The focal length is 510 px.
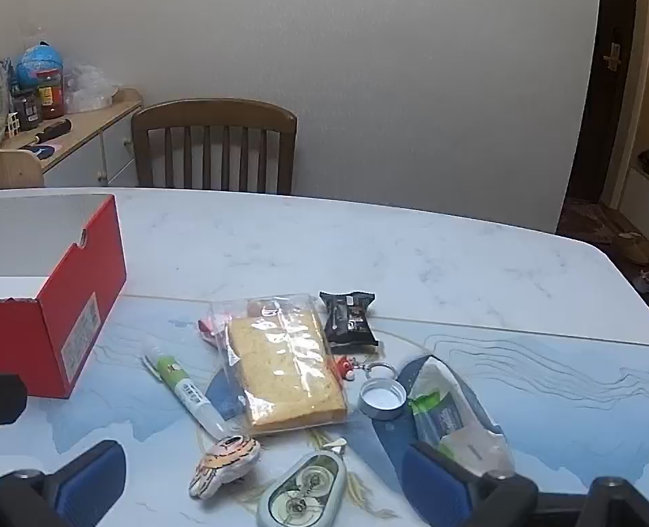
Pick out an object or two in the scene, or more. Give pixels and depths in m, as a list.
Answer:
- empty red box (5, 328): 0.347 m

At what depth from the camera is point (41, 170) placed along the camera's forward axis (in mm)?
827

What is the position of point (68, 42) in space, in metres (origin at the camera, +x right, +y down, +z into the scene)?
(-0.721, -0.678, 1.252)

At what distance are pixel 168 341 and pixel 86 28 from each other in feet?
3.941

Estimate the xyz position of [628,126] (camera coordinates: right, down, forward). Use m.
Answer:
(1.950, -0.923, 2.738)

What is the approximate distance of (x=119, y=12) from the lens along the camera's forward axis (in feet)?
4.021

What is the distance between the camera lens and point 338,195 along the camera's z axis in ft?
4.933

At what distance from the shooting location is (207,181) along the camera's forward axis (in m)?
1.422

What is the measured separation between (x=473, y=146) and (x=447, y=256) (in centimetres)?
86.2

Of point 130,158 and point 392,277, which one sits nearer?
point 392,277

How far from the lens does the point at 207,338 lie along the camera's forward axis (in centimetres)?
47.6

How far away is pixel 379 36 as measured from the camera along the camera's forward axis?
4.198 ft

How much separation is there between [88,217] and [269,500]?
382mm

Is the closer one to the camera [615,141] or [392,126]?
[392,126]

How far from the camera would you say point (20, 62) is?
3.749ft

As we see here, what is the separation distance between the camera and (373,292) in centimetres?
58.2

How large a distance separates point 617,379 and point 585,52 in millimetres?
1170

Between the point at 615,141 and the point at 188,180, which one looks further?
the point at 615,141
